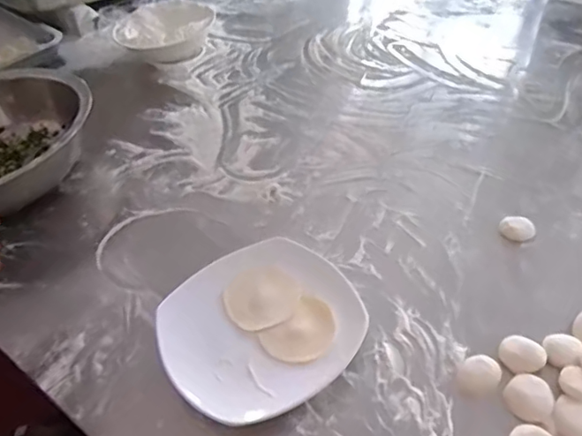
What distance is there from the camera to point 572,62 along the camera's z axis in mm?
807

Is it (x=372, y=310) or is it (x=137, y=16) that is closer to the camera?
(x=372, y=310)

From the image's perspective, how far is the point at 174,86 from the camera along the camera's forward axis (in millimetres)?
892

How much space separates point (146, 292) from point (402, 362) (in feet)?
0.903

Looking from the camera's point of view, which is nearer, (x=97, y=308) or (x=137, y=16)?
(x=97, y=308)

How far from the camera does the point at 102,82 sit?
99.5cm

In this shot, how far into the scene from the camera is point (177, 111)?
84.0 cm

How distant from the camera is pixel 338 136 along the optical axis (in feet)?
2.440

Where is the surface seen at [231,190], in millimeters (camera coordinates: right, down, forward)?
(-72, -36, 690)

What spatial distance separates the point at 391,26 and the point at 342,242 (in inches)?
20.48

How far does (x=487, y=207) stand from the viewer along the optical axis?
607 millimetres

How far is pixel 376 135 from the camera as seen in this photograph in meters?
0.735

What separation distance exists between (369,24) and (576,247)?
0.576 meters

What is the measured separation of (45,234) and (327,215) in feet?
1.131

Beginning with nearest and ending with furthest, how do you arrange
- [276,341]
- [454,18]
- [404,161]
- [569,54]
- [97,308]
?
[276,341] → [97,308] → [404,161] → [569,54] → [454,18]

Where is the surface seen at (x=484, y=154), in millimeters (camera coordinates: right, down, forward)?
(246, -81, 681)

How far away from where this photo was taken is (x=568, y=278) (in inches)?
20.76

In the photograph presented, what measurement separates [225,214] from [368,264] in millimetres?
189

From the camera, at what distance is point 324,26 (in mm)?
981

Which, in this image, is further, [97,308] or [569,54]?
[569,54]

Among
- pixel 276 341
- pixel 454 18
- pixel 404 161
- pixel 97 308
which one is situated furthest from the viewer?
pixel 454 18

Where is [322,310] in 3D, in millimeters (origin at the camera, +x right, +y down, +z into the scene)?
(31, 85, 520)

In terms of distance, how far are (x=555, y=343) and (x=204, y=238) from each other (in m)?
0.379
